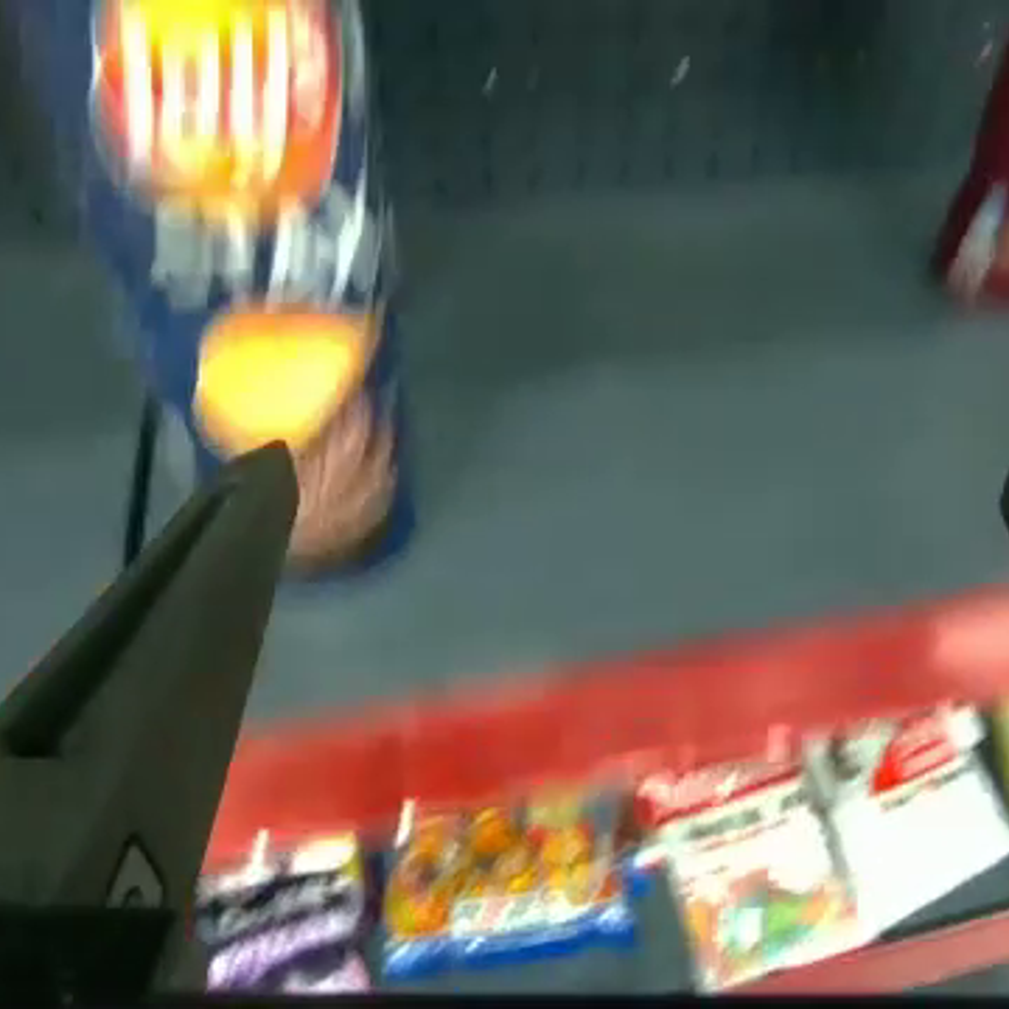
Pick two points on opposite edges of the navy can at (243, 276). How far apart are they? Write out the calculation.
True span ~ 6.5 cm
Endpoints: (121, 295), (390, 255)
Apparent span = sqrt((390 - 121)**2 + (295 - 255)**2) = 272 px
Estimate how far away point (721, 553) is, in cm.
31.6
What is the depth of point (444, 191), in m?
0.470
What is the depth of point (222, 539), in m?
0.104
